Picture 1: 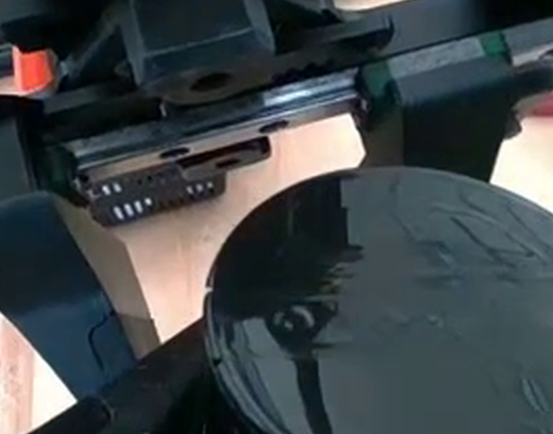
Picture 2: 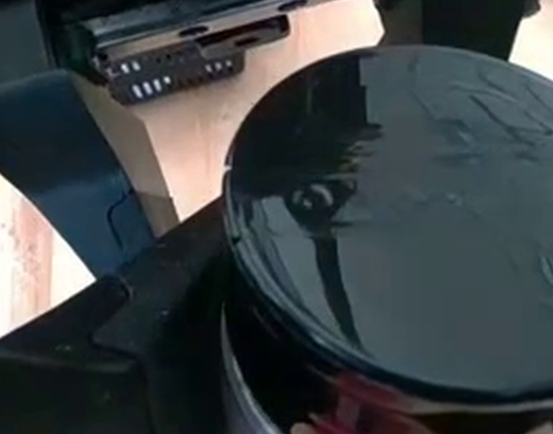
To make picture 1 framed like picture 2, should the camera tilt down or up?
Down.

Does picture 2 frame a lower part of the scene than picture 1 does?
Yes.

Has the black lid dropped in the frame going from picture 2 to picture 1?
Yes.

